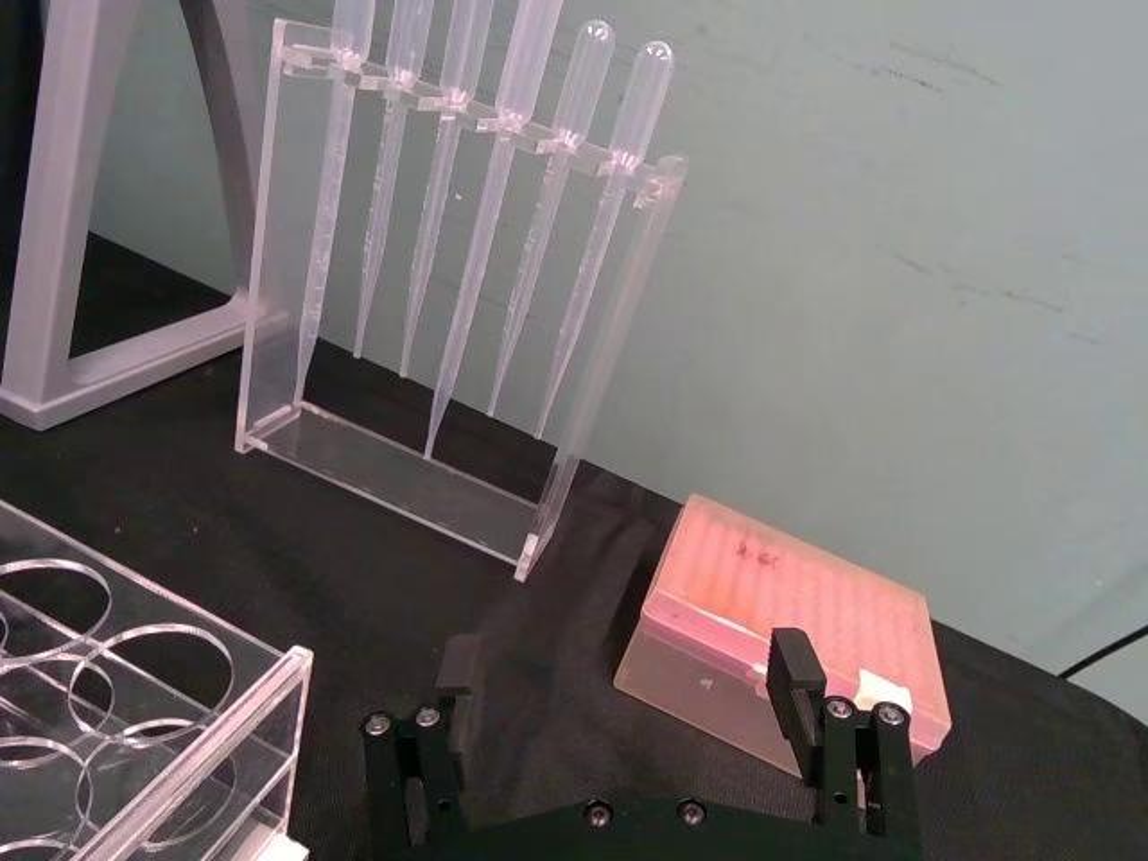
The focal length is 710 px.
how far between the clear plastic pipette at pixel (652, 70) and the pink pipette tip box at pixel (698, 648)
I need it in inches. 8.3
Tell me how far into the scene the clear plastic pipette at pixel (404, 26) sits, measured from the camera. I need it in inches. 10.1
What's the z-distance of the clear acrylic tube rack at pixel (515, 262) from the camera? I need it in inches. 28.6
